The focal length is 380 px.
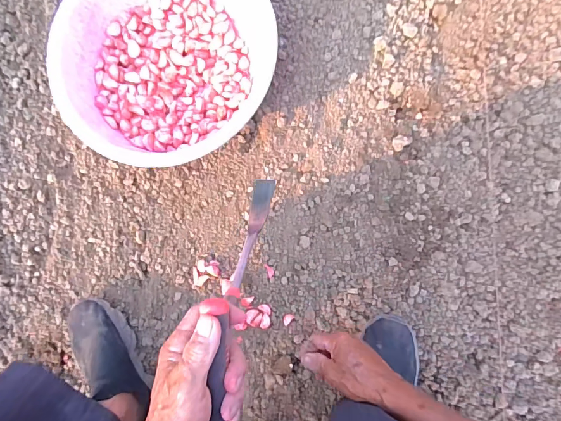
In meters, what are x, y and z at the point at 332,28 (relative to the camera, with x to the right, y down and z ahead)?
(0.090, -0.335, 0.743)

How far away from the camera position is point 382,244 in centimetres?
69.3

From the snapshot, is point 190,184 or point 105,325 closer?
point 105,325

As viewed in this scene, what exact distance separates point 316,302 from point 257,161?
0.28 metres

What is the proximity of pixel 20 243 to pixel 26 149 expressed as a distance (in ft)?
0.61

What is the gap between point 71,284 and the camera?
2.249ft

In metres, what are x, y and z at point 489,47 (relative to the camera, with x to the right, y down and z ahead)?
(0.356, -0.281, 0.726)

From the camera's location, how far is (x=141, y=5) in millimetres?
713

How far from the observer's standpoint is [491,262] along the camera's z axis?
2.258 feet

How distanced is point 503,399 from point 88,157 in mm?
849

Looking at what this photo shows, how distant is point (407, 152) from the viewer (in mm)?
709

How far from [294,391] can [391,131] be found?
1.610 feet

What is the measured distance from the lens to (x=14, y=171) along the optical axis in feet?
2.31

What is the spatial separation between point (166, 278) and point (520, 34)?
75.4cm

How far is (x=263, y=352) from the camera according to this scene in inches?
26.35

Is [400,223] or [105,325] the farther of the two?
[400,223]

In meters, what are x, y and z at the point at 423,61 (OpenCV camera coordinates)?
(0.248, -0.261, 0.725)

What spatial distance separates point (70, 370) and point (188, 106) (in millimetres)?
537

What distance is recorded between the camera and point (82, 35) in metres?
0.66

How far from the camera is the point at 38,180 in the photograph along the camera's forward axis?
2.325 ft

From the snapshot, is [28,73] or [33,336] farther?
[28,73]
